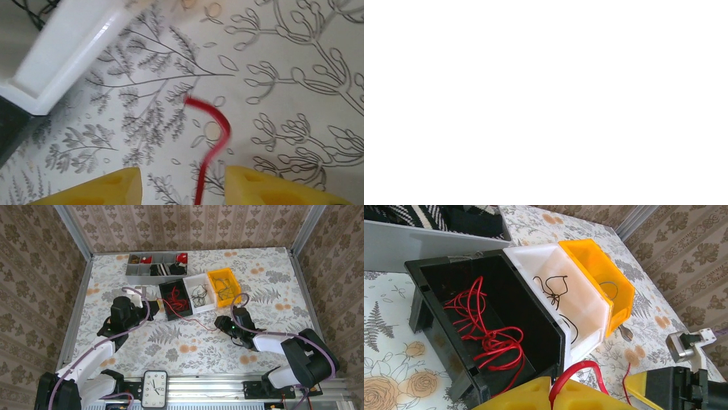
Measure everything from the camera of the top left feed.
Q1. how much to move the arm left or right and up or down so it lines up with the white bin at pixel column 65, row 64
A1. Left 62 mm, then up 22 mm.

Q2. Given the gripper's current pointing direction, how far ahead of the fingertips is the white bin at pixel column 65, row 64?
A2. About 58 mm.

